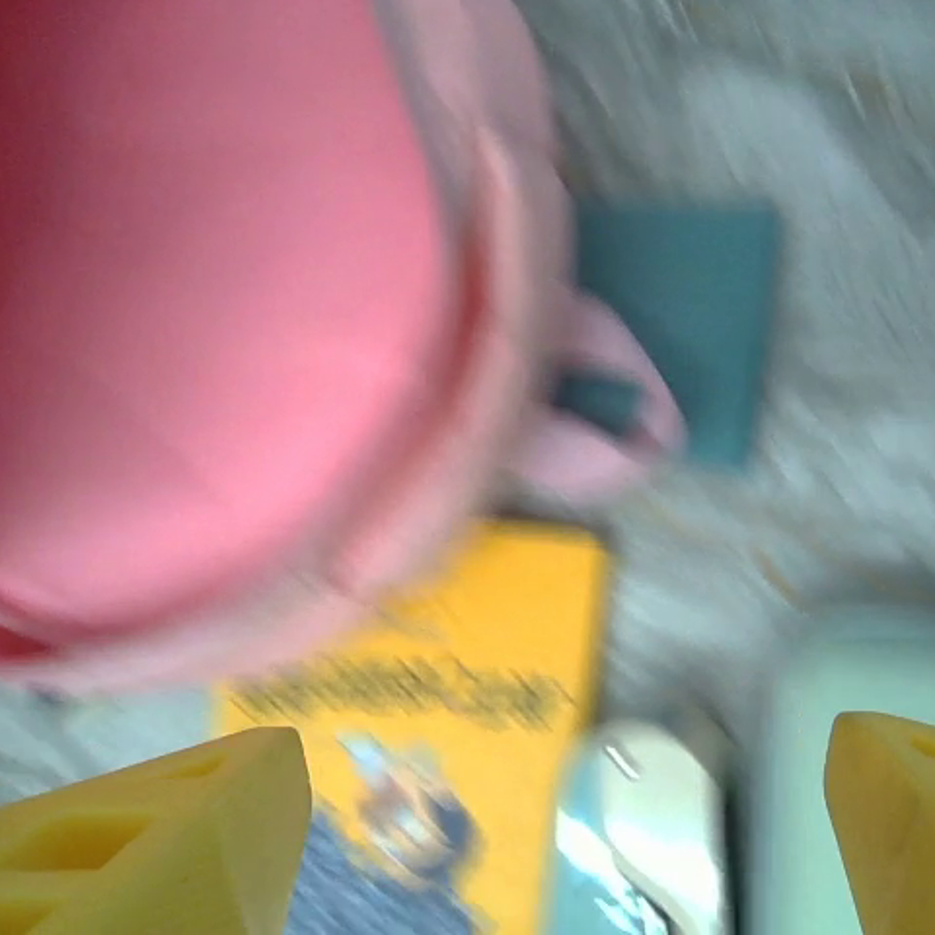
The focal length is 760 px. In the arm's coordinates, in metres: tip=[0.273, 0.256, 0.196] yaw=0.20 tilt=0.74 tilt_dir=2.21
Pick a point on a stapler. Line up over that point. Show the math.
Stapler: at (637, 865)
Going straight down, the gripper lands at: (750, 675)
Error right in the picture ≈ -0.030 m
Error up in the picture ≈ -0.050 m
Picture right, in the arm's axes = (cos(yaw), sin(yaw)) = (cos(0.20), sin(0.20)) = (0.980, 0.199)
Picture up, in the arm's axes = (-sin(yaw), cos(yaw)) = (-0.199, 0.980)
Move = error right × picture right + error up × picture up = -0.030 × (0.980, 0.199) + (-0.050) × (-0.199, 0.980) = (-0.019, -0.055) m
Goal = tip + move = (0.273, 0.256) + (-0.019, -0.055) = (0.254, 0.201) m
Distance to move = √((-0.019)² + (-0.055)²) = 0.058 m
Lined up to begin with (within 0.02 m)? 0.058 ≥ 0.02, so no
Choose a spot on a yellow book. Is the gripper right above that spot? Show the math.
Yellow book: at (439, 721)
Going straight down, the gripper lands at: (750, 675)
Error right in the picture ≈ -0.105 m
Error up in the picture ≈ -0.014 m
Picture right, in the arm's axes = (cos(yaw), sin(yaw)) = (cos(0.20), sin(0.20)) = (0.980, 0.199)
Picture up, in the arm's axes = (-sin(yaw), cos(yaw)) = (-0.199, 0.980)
Move = error right × picture right + error up × picture up = -0.105 × (0.980, 0.199) + (-0.014) × (-0.199, 0.980) = (-0.100, -0.035) m
Goal = tip + move = (0.273, 0.256) + (-0.100, -0.035) = (0.173, 0.221) m
Distance to move = √((-0.100)² + (-0.035)²) = 0.106 m
Lined up (within 0.02 m)? 0.106 ≥ 0.02, so no
